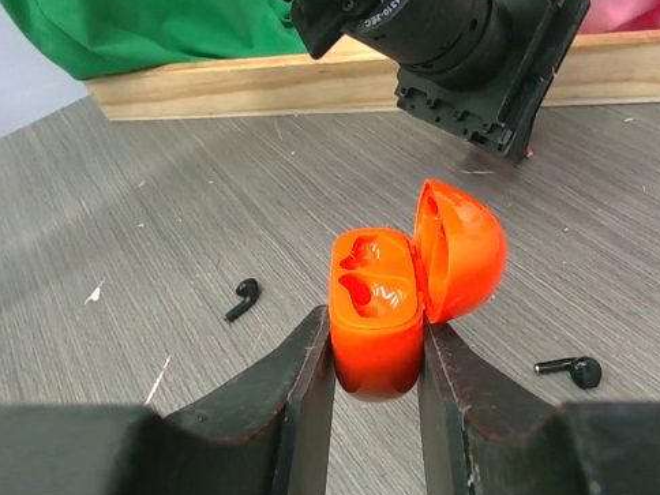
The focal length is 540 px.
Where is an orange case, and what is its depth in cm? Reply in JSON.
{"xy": [396, 280], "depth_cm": 12.1}
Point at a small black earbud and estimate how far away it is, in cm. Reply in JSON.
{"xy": [587, 372], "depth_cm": 26.8}
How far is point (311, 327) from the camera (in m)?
0.13
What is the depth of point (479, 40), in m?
0.26
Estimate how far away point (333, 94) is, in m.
0.47
